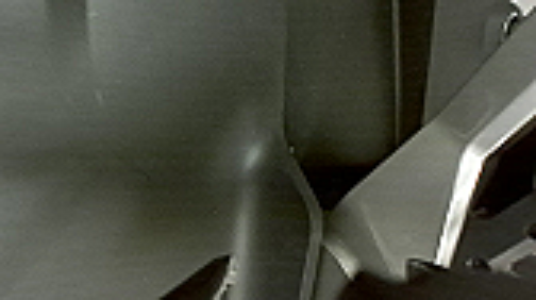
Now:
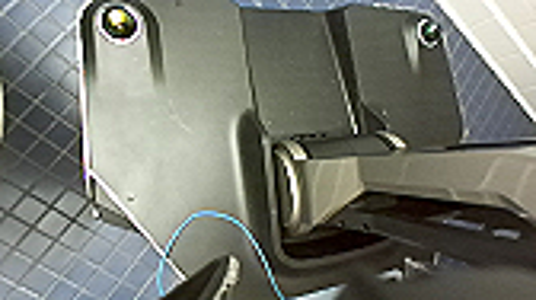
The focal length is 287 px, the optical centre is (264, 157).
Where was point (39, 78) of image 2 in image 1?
out of view
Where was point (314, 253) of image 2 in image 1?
out of view
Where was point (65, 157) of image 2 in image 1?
out of view
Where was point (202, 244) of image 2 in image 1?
out of view
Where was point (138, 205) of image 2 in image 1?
out of view
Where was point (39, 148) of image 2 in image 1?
out of view
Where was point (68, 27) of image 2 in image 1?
out of view
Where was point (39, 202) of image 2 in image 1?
out of view
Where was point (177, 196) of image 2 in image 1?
out of view
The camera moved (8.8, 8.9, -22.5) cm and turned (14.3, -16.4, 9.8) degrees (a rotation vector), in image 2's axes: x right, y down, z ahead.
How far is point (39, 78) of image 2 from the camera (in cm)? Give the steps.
Match in image 1: out of view, so can't triangulate
Depth by eye: about 58.8 cm
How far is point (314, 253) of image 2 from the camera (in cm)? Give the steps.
Match in image 1: out of view, so can't triangulate
Depth by eye: about 40.2 cm
